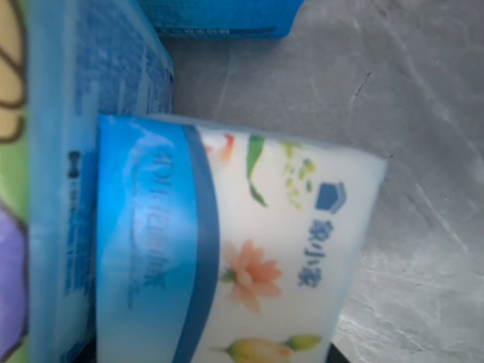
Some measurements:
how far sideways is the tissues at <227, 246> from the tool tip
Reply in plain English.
The lateral move that lines the hand up with the tissues at <227, 246> is 0.3 centimetres to the right.

